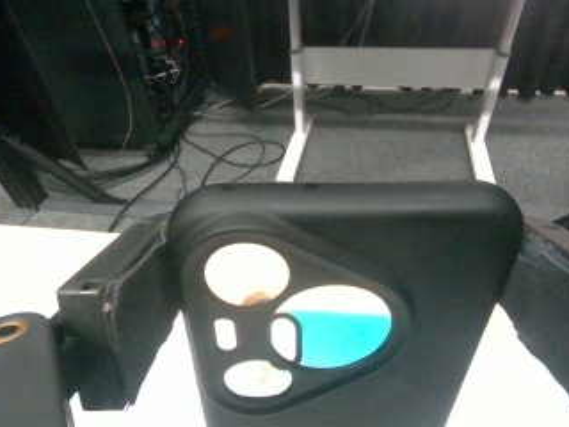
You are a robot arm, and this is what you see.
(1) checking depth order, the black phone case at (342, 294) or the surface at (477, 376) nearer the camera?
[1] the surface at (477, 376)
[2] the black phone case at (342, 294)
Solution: [2] the black phone case at (342, 294)
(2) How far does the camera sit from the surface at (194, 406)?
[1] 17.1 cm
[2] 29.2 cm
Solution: [2] 29.2 cm
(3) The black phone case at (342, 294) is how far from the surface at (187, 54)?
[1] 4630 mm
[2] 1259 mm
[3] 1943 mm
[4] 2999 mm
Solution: [3] 1943 mm
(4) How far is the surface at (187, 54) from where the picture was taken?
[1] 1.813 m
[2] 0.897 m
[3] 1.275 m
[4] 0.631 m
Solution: [1] 1.813 m
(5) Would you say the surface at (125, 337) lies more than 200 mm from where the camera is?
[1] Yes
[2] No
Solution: [2] No
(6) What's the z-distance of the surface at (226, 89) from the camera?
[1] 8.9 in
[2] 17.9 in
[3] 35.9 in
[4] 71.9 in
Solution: [4] 71.9 in
